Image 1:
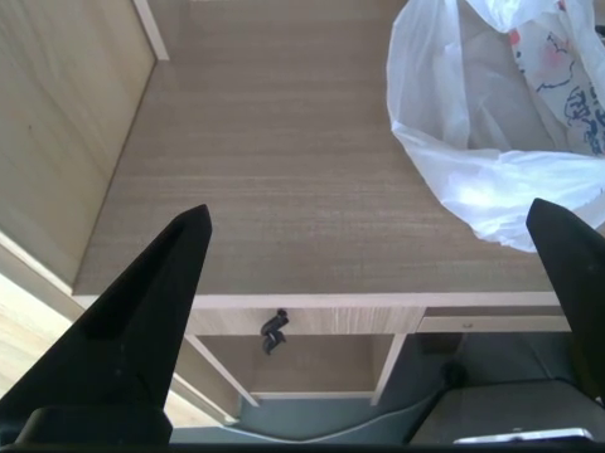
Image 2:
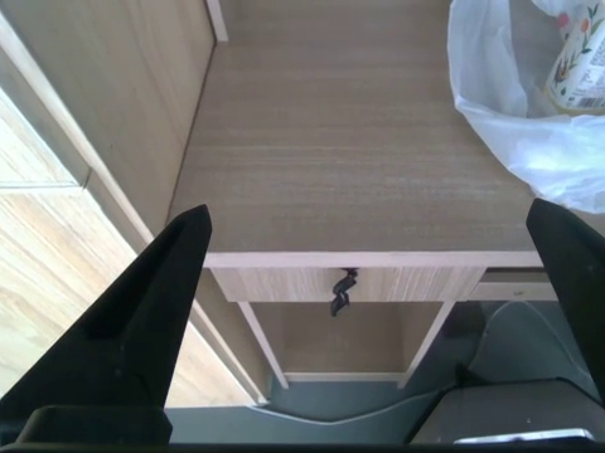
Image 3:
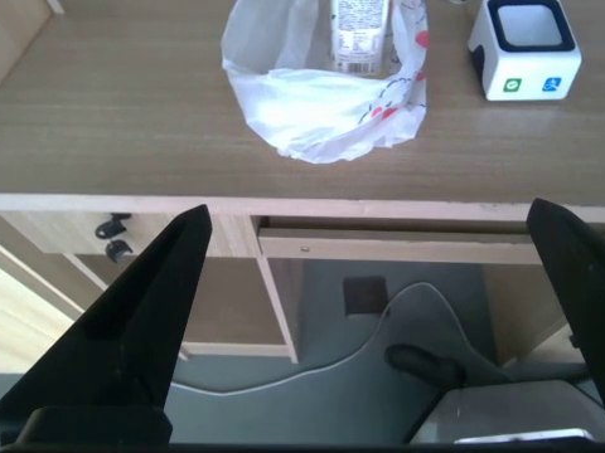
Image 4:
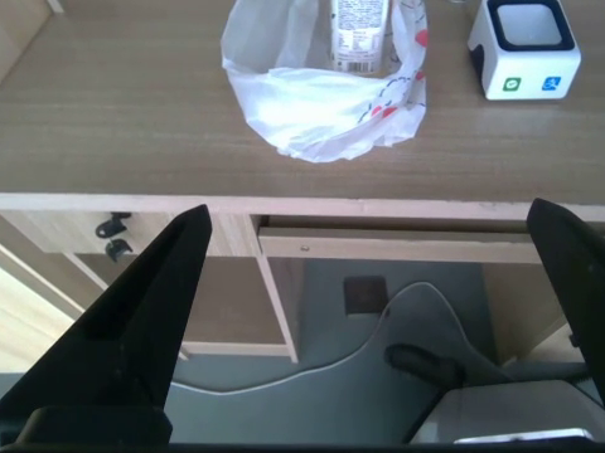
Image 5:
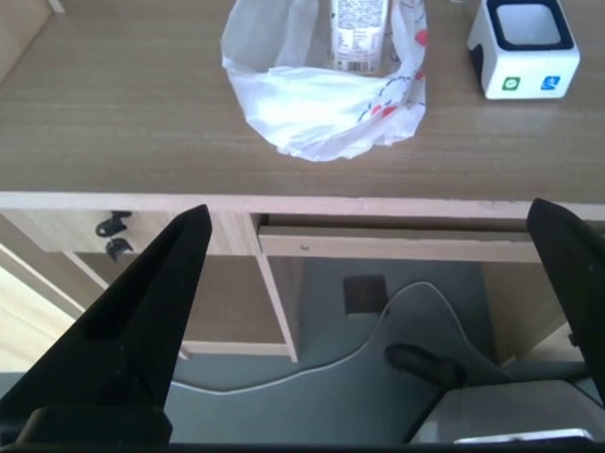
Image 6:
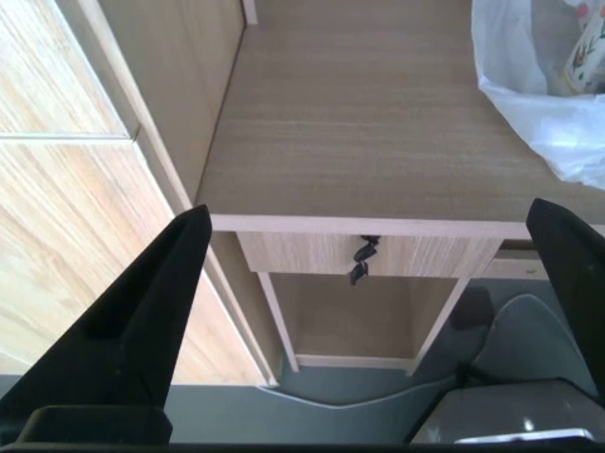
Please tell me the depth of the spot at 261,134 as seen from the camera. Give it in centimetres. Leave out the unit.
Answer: 46.2
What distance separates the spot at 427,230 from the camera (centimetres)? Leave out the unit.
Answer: 39.7
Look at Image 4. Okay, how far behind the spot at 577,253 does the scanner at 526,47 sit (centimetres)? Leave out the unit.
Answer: 34.1
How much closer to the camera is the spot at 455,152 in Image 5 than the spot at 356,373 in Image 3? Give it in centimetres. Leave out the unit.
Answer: 55.0
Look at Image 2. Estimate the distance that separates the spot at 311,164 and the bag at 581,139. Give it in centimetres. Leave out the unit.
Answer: 24.4
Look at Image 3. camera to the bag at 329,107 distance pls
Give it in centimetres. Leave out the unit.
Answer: 38.7
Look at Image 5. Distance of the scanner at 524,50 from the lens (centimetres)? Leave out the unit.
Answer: 43.9
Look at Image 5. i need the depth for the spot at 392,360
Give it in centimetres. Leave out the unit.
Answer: 98.0
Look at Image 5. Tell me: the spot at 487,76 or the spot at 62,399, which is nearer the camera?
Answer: spot at 62,399
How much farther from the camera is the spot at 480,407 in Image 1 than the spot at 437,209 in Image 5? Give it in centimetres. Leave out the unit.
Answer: 51.4
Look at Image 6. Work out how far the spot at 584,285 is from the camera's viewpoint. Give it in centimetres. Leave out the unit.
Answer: 9.7
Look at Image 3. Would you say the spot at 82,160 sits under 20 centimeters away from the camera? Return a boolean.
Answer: false
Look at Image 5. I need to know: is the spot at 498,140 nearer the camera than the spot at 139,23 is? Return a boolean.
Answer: true
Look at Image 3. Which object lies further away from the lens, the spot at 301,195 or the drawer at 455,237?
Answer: drawer at 455,237
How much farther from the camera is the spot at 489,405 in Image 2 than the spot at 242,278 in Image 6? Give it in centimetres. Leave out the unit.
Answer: 28.4
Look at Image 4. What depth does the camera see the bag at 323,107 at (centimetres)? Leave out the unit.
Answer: 38.8
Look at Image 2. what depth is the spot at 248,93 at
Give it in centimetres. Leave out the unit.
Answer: 50.4
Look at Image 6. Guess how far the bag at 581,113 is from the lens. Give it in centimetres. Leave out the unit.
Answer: 35.6
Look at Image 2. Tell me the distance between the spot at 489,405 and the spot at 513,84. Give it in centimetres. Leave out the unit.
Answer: 71.5
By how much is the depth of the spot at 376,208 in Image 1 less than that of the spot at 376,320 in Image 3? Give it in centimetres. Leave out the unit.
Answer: 65.2
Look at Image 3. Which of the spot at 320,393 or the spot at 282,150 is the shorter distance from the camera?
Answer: spot at 282,150
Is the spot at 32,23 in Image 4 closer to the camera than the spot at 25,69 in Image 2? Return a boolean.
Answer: false
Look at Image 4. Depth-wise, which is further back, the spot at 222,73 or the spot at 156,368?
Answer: spot at 222,73
